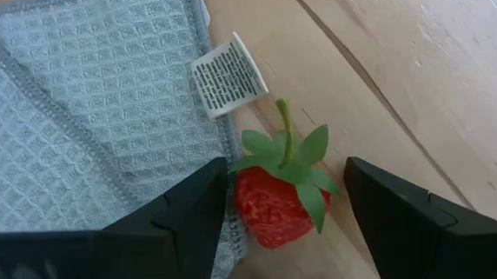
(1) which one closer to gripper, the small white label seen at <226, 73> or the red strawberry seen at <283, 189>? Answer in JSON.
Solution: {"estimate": "red strawberry"}
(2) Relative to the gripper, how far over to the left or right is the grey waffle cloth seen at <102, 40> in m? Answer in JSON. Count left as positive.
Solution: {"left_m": 0.081}
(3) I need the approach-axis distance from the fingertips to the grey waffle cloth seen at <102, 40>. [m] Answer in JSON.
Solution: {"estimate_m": 0.027}
